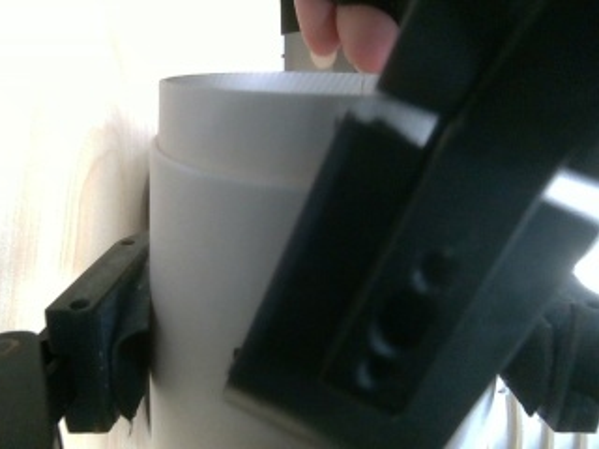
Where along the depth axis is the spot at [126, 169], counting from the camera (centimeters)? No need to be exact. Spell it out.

twenty-two centimetres

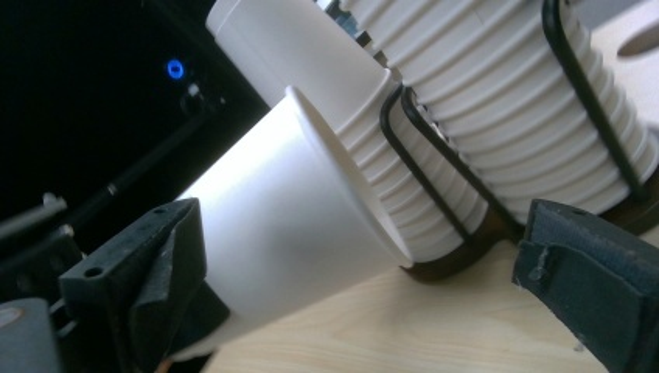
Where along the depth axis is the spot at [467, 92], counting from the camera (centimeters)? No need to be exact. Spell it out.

seventeen centimetres

